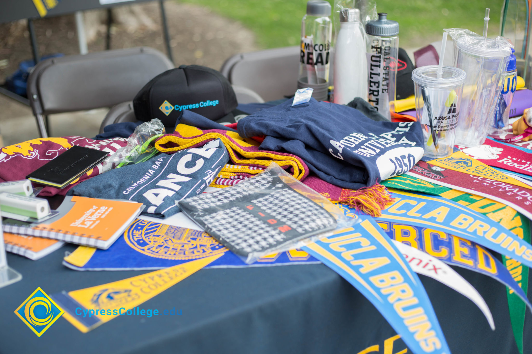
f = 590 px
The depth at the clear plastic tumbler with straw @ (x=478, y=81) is 3.8 feet.
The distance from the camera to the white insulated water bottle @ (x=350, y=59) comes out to 4.2 feet.
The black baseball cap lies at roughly 4.1 feet from the camera.
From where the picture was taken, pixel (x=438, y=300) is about 3.1 feet away.
